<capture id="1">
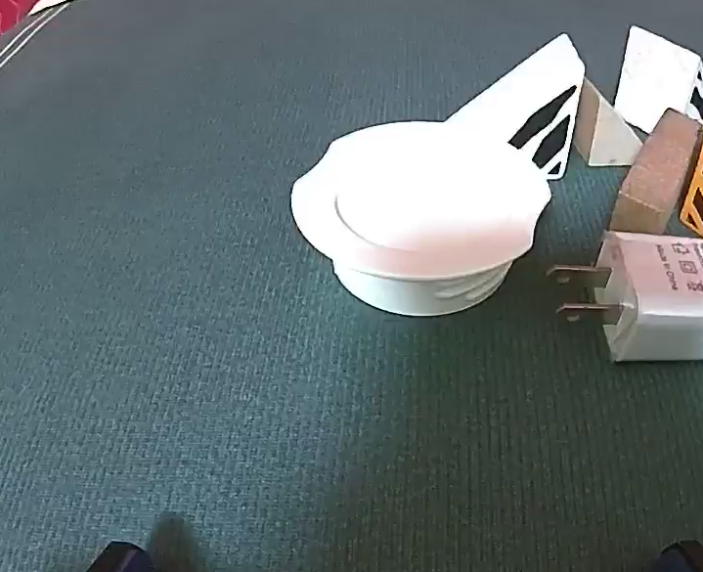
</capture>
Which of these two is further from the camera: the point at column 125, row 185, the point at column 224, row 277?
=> point at column 125, row 185
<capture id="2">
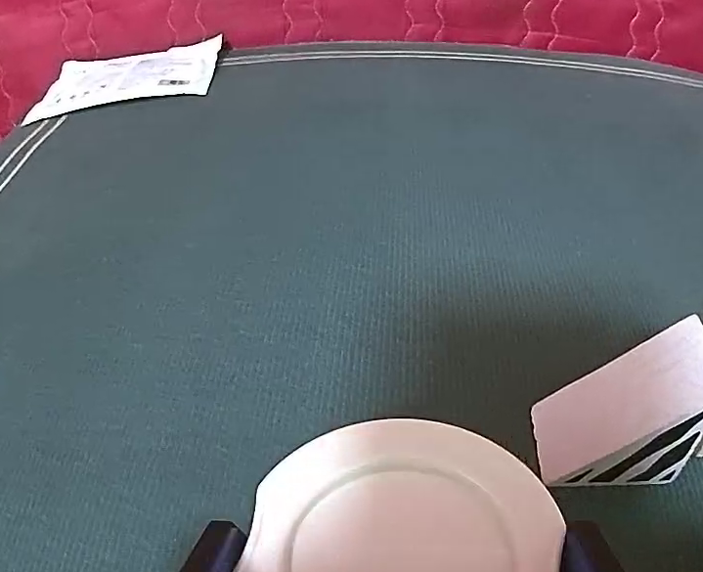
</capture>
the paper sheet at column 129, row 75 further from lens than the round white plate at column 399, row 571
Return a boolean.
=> true
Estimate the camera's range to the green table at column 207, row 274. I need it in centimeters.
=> 24.0
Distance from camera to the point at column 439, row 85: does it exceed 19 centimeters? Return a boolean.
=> true
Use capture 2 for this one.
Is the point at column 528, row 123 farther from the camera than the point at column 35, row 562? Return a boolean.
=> true
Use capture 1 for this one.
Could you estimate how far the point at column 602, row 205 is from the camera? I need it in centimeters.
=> 18.1
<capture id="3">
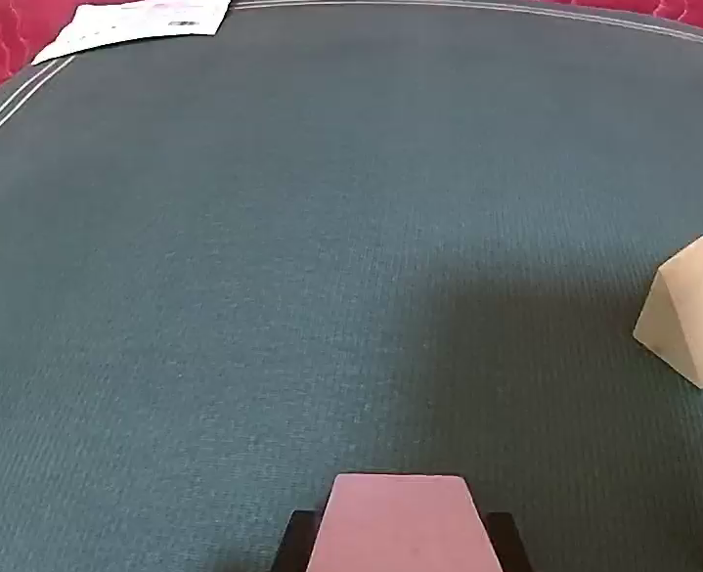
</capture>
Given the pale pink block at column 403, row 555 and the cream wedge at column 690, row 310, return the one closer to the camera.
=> pale pink block
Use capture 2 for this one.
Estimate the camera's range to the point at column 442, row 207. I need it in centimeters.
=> 27.2
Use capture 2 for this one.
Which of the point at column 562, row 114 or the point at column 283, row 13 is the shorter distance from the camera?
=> point at column 562, row 114
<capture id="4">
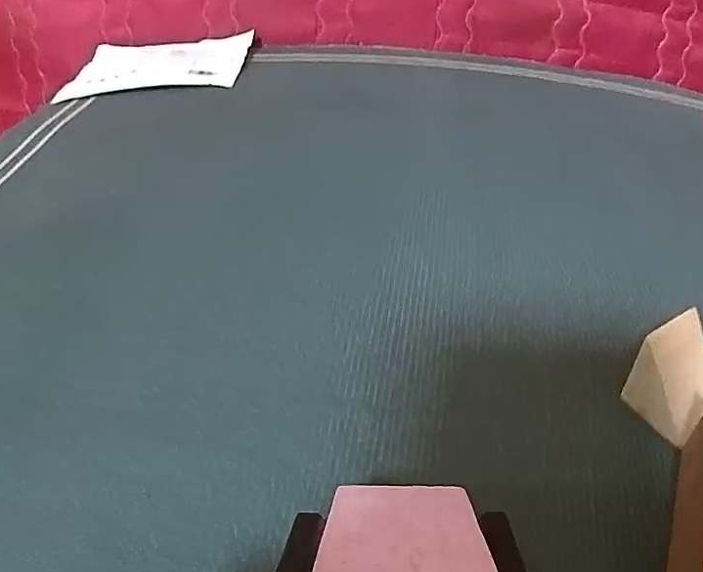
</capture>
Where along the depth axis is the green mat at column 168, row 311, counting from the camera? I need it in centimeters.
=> 21.7
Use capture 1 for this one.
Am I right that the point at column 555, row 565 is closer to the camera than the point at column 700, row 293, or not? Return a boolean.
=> true
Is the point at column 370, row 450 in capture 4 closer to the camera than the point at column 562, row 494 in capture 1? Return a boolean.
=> false
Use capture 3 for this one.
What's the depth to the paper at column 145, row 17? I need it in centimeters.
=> 41.6
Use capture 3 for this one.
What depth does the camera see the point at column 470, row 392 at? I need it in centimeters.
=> 15.5
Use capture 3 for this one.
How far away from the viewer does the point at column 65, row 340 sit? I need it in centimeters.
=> 17.7
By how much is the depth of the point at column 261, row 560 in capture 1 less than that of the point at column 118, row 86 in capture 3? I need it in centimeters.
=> 22.0
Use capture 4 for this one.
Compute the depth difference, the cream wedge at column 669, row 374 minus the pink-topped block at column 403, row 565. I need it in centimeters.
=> 7.4
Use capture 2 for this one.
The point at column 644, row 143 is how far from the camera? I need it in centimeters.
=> 33.3
